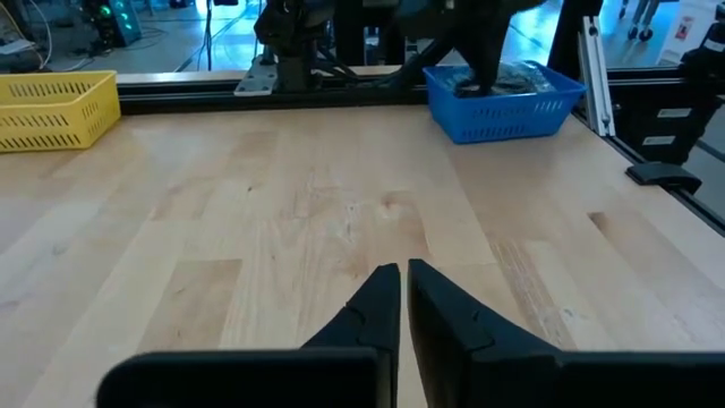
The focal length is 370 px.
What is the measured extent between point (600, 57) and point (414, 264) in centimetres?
48.2

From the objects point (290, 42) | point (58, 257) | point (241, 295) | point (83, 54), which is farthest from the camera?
point (83, 54)

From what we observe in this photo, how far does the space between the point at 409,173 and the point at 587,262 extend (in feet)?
0.56

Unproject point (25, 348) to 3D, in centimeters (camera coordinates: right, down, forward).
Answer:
(-20.4, 8.4, 21.8)

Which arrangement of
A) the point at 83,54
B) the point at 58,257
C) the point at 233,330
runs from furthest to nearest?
the point at 83,54, the point at 58,257, the point at 233,330

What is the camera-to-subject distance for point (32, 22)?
3510 mm

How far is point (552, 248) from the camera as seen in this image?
0.911 ft

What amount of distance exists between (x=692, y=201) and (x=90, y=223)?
0.53 metres

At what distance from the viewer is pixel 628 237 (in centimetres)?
28.6

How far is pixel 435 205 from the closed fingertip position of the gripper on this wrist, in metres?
0.22

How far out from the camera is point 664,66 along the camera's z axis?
54.5 centimetres

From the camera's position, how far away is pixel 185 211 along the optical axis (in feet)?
1.05

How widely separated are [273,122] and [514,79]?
294mm

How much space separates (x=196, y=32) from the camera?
430.0cm

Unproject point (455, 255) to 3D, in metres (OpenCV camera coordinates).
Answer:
(0.067, 0.035, 0.274)

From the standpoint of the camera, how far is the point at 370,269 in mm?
264

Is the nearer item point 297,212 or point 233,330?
point 233,330

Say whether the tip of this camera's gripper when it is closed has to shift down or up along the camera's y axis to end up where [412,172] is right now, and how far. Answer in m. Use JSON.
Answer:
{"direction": "up", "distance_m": 0.054}

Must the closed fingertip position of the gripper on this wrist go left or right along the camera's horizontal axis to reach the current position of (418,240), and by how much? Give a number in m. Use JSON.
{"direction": "right", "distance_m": 0.031}

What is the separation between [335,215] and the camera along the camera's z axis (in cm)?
31.4

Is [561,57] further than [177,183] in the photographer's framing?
Yes

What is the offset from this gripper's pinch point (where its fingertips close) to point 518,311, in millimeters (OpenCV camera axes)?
(88, 47, 125)

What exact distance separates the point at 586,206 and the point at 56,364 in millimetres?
397

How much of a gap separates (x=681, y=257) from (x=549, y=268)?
0.10m

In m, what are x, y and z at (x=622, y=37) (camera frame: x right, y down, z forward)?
(2.544, -1.683, 3.591)

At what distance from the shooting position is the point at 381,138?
0.42 metres

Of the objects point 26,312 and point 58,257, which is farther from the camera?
point 58,257
